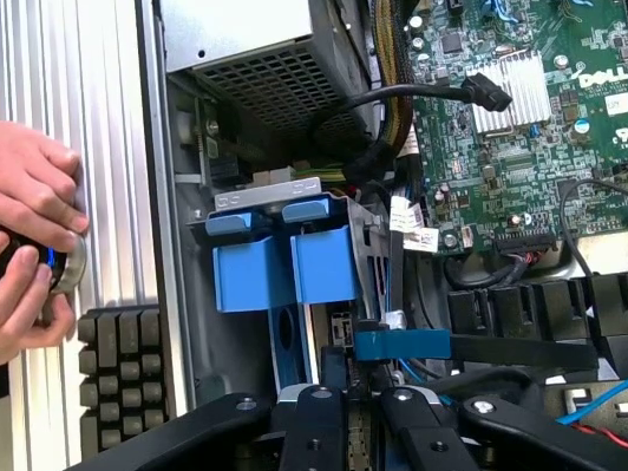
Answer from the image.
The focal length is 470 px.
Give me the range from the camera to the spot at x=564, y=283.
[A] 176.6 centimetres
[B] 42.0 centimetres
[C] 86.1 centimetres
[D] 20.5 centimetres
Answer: [D] 20.5 centimetres
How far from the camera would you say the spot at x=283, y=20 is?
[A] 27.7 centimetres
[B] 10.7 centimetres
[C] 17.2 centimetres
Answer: [C] 17.2 centimetres
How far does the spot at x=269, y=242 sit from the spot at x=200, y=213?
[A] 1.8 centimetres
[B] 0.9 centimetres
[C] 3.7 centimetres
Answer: [C] 3.7 centimetres
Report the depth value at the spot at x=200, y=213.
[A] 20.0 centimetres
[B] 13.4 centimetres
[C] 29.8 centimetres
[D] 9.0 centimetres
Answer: [A] 20.0 centimetres
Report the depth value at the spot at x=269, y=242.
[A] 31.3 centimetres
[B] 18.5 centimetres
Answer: [B] 18.5 centimetres
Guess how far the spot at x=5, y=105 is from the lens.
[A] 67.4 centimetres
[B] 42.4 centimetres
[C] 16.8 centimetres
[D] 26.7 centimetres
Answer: [B] 42.4 centimetres
